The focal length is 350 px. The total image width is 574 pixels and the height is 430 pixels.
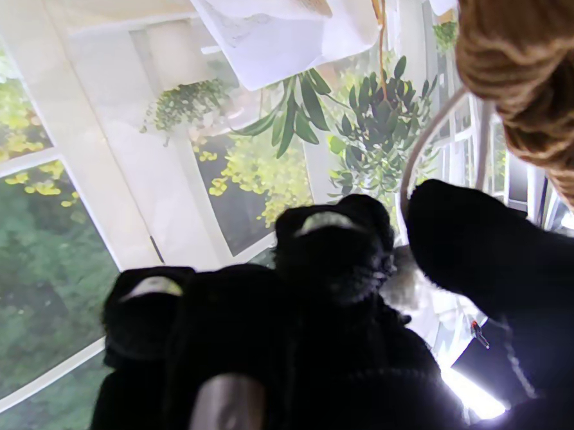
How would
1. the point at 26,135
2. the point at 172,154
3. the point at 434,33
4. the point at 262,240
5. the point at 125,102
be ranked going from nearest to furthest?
the point at 26,135 < the point at 125,102 < the point at 172,154 < the point at 262,240 < the point at 434,33

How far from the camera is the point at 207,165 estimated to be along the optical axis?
18.15 inches

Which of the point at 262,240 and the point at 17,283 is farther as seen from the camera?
the point at 262,240

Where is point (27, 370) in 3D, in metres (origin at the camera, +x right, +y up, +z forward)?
(-0.271, -0.163, 0.377)

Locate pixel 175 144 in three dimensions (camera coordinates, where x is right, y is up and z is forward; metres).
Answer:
(-0.134, 0.086, 0.427)

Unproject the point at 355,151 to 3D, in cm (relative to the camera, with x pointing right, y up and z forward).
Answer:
(12.8, 11.7, 64.2)

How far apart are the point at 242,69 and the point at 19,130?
0.25m

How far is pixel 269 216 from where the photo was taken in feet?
1.80

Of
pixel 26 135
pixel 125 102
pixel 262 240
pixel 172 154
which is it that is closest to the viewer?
pixel 26 135

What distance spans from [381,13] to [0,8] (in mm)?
511

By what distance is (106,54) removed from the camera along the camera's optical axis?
0.36 meters

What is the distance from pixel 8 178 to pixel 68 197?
0.05m

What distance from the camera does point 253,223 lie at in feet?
1.74

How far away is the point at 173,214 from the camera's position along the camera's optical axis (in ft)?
1.47

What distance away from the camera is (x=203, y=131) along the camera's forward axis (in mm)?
446

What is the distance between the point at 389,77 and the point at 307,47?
0.701 feet

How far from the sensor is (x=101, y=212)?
15.41 inches

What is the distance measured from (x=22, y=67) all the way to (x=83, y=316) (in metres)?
0.26

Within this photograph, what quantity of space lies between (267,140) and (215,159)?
89 mm

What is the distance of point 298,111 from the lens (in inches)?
20.95

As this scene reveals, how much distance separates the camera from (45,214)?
0.36 m

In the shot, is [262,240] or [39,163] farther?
[262,240]

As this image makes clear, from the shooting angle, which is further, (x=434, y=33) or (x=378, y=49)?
(x=434, y=33)
